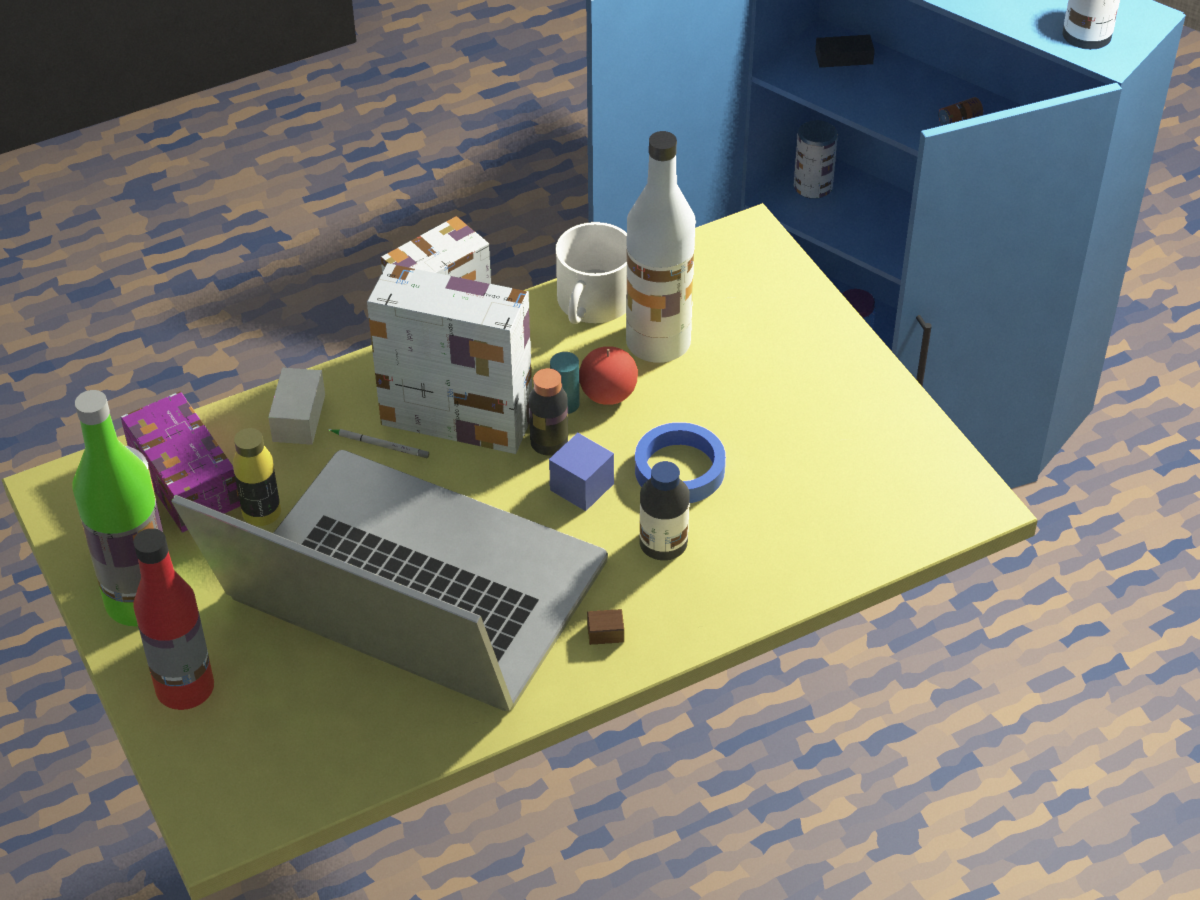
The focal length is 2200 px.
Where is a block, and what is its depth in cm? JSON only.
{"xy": [297, 406], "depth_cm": 245.6}
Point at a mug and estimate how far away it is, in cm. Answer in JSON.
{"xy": [592, 272], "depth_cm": 265.4}
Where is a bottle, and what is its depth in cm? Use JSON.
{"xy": [664, 513], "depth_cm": 230.0}
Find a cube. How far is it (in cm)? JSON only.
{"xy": [581, 471], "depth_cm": 237.6}
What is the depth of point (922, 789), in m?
3.256
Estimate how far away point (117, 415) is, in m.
3.773
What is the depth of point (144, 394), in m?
3.806
